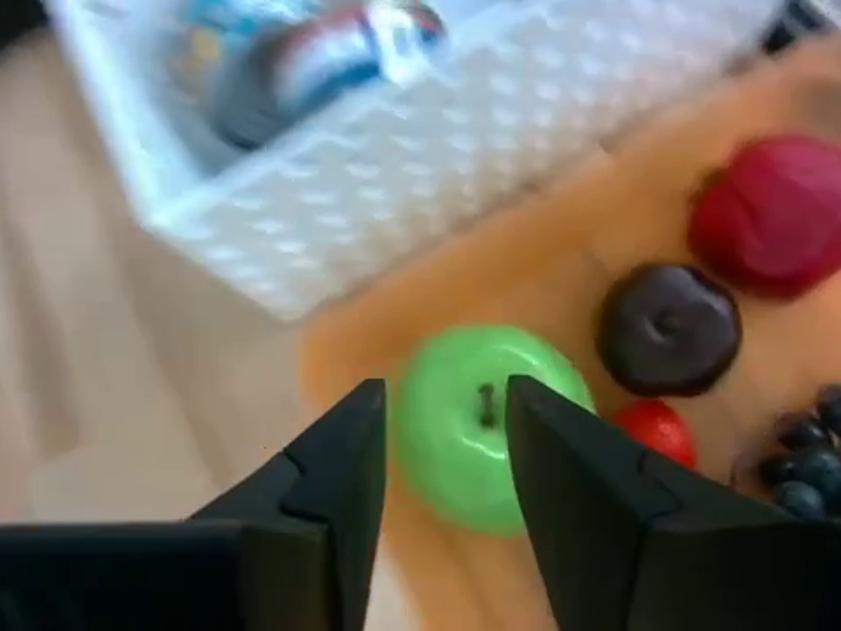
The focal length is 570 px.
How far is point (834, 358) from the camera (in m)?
0.24
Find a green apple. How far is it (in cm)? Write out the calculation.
Pixel: (468, 447)
Edges: (429, 505), (529, 334)
Apparent span = √((529 - 429)² + (505 - 334)²) = 198 px
Actual span ≈ 7.2 cm
Depth = focal length · actual span / apparent span = 570 · 7.2 / 198 = 20.7 cm
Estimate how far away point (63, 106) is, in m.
0.37
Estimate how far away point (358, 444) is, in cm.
7.7
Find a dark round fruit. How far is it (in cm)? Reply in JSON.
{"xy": [670, 328], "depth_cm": 21.5}
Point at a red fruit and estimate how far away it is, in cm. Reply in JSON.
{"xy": [784, 211], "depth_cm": 21.1}
